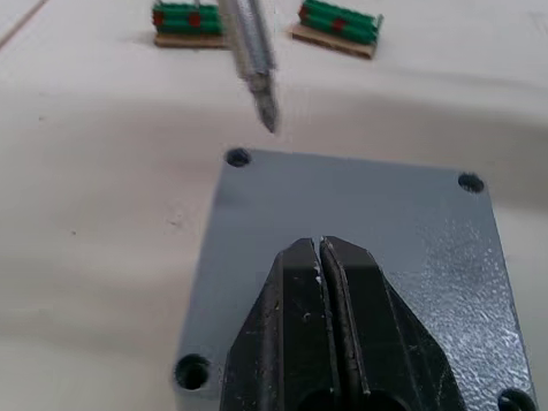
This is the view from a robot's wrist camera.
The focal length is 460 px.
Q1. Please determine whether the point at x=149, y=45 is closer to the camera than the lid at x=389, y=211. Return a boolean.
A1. False

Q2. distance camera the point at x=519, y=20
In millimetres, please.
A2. 295 millimetres

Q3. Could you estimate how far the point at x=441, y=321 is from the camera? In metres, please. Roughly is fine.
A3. 0.10 metres

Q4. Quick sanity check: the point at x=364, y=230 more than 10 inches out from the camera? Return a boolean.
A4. False

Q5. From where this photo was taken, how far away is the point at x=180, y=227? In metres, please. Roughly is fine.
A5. 0.18 metres

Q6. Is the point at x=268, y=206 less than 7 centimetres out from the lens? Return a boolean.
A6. False

